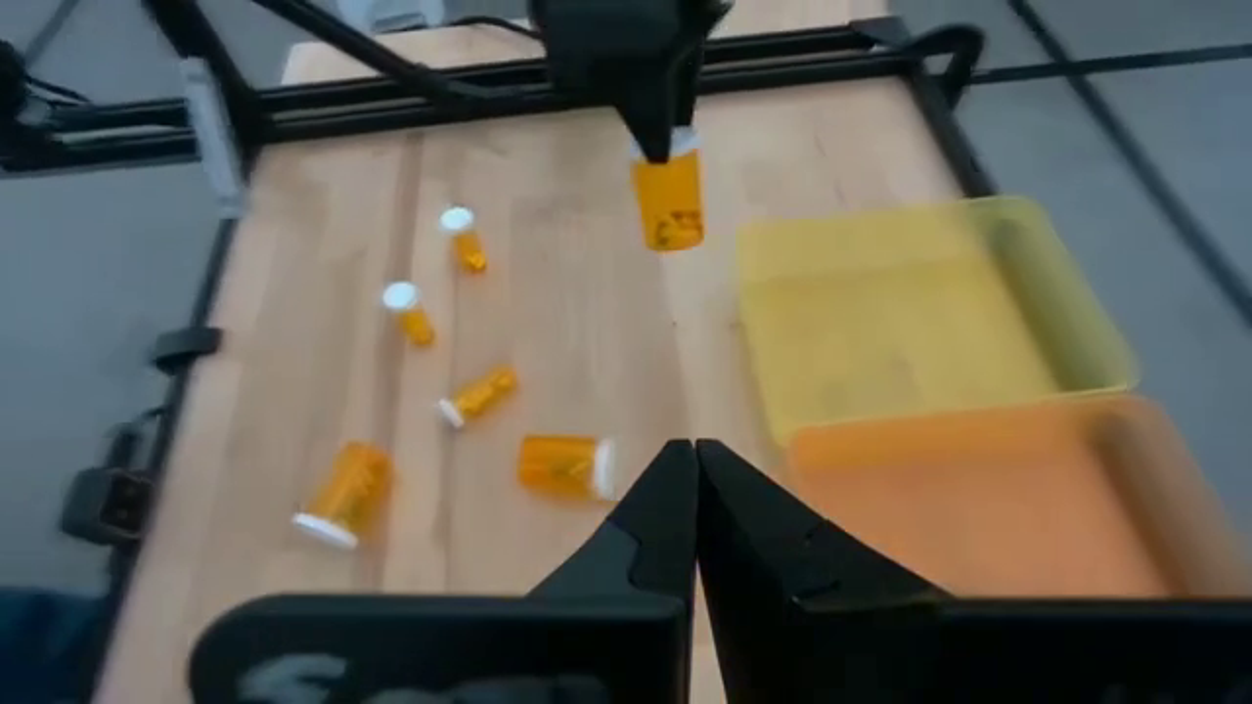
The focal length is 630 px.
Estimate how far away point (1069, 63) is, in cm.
200.8
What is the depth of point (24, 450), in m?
1.436
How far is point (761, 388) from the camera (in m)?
0.509
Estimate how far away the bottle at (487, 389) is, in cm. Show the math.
True span ≈ 6.5 cm
Opposite edges: (444, 418), (513, 373)
Span in the image = sqrt((513 - 444)^2 + (418 - 373)^2) = 82 px
Depth = focal length * true span / span in the image = 630 * 6.5 / 82 = 49.9 cm
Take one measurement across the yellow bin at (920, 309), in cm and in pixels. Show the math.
True span ≈ 25.6 cm
Opposite edges: (747, 338), (1085, 283)
Span in the image = sqrt((1085 - 747)^2 + (338 - 283)^2) = 342 px
